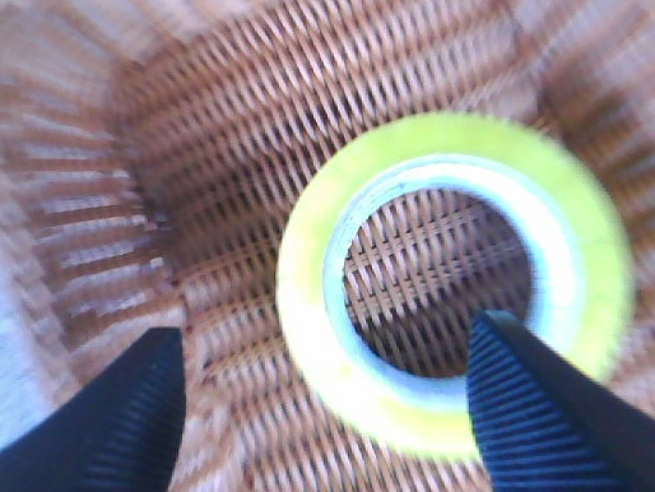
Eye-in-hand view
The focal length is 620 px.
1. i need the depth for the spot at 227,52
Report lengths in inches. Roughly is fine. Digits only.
11
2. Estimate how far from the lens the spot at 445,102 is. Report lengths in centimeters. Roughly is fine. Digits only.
26
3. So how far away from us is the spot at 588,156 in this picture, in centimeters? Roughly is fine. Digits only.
24
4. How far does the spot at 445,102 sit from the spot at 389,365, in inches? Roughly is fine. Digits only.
4
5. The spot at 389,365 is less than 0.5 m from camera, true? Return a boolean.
true
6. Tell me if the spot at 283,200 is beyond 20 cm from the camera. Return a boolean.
true
